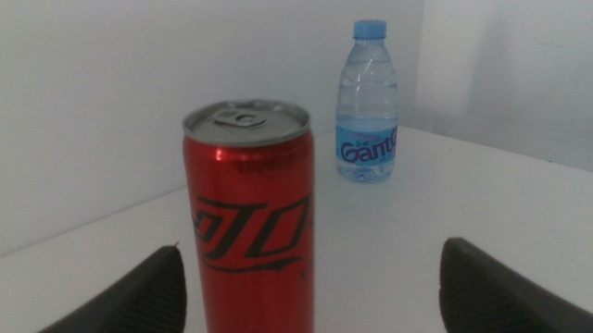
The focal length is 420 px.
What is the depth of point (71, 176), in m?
0.376
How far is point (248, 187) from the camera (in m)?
0.174
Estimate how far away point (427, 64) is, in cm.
71.6
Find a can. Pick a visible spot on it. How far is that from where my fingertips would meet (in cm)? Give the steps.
Where the fingertips would meet: at (310, 275), depth ≈ 11.9 cm
Can: at (250, 222), depth ≈ 18.0 cm
Ahead = object depth - fingertip depth = 18.0 - 11.9 = 6.1 cm
Right of the fingertips ≈ -2.4 cm
Down from the fingertips ≈ -0.7 cm
Total distance = √(ahead² + right² + down²) = √(6.1² + (-2.4)² + (-0.7)²) = 6.6 cm
